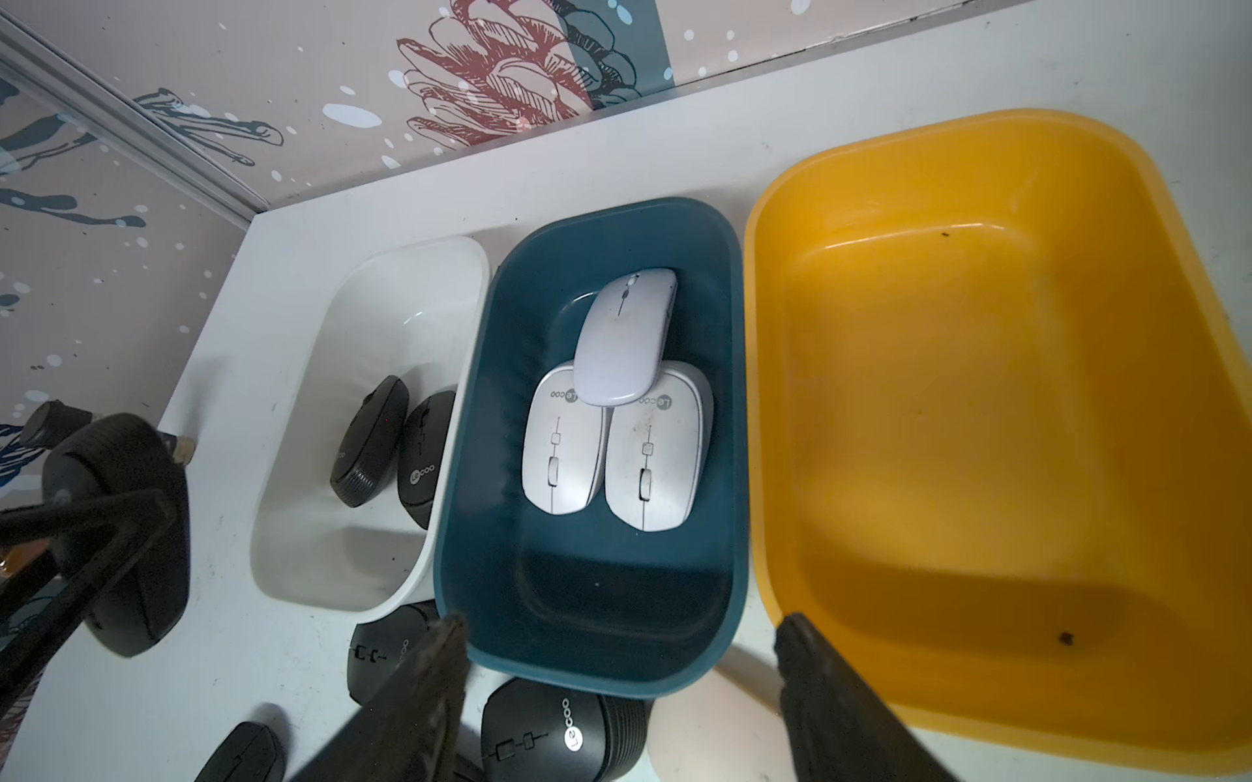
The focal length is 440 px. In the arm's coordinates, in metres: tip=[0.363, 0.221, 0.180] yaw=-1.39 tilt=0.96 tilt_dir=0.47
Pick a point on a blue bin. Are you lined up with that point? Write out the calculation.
Blue bin: at (602, 607)
Where the gripper would land if lowered straight down: (716, 623)
Gap right in the picture ~ -0.079 m
Gap up in the picture ~ 0.004 m
Picture right, in the arm's axes = (cos(yaw), sin(yaw)) = (cos(-1.39), sin(-1.39)) = (0.180, -0.984)
Picture up, in the arm's axes = (-sin(yaw), cos(yaw)) = (0.984, 0.180)
Move = gap right * picture right + gap up * picture up = -0.079 * (0.180, -0.984) + 0.004 * (0.984, 0.180) = (-0.010, 0.078) m
New position = tip + move = (0.363, 0.221) + (-0.010, 0.078) = (0.353, 0.299) m
Distance to move = sqrt((-0.010)**2 + 0.078**2) = 0.079 m
Lined up (within 0.02 m)? 0.079 >= 0.02, so no
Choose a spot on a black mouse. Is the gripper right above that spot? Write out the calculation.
Black mouse: at (385, 639)
Where the gripper would land if lowered straight down: (716, 623)
Gap right in the picture ~ -0.216 m
Gap up in the picture ~ -0.014 m
Picture right, in the arm's axes = (cos(yaw), sin(yaw)) = (cos(-1.39), sin(-1.39)) = (0.180, -0.984)
Picture up, in the arm's axes = (-sin(yaw), cos(yaw)) = (0.984, 0.180)
Move = gap right * picture right + gap up * picture up = -0.216 * (0.180, -0.984) + (-0.014) * (0.984, 0.180) = (-0.053, 0.210) m
New position = tip + move = (0.363, 0.221) + (-0.053, 0.210) = (0.310, 0.431) m
Distance to move = sqrt((-0.053)**2 + 0.210**2) = 0.217 m
Lined up (within 0.02 m)? 0.217 >= 0.02, so no
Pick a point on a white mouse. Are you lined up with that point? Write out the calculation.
White mouse: at (658, 433)
Where the gripper would land if lowered straight down: (716, 623)
Gap right in the picture ~ -0.032 m
Gap up in the picture ~ 0.090 m
Picture right, in the arm's axes = (cos(yaw), sin(yaw)) = (cos(-1.39), sin(-1.39)) = (0.180, -0.984)
Picture up, in the arm's axes = (-sin(yaw), cos(yaw)) = (0.984, 0.180)
Move = gap right * picture right + gap up * picture up = -0.032 * (0.180, -0.984) + 0.090 * (0.984, 0.180) = (0.083, 0.048) m
New position = tip + move = (0.363, 0.221) + (0.083, 0.048) = (0.446, 0.269) m
Distance to move = sqrt(0.083**2 + 0.048**2) = 0.096 m
Lined up (within 0.02 m)? 0.096 >= 0.02, so no
